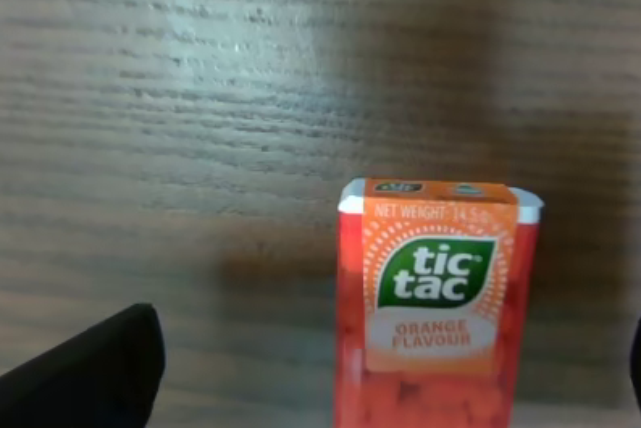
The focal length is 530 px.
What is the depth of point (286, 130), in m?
0.108
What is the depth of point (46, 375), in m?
0.073
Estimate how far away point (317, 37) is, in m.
0.105
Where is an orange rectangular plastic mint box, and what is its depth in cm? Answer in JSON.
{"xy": [438, 238], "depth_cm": 9.3}
